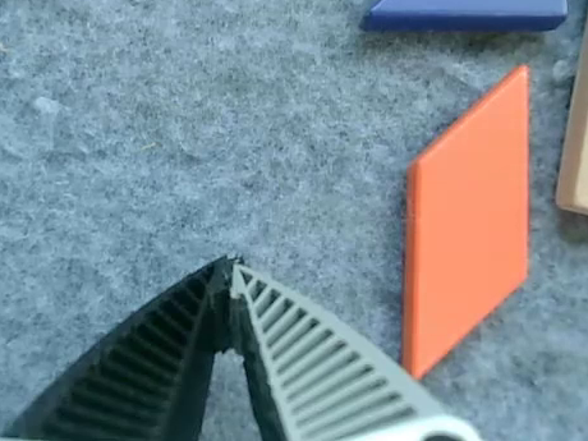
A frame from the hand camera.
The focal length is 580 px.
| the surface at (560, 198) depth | 0.135 m |
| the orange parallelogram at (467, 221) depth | 0.129 m |
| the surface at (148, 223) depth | 0.134 m |
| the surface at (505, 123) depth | 0.131 m |
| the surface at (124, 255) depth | 0.133 m |
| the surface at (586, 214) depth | 0.136 m |
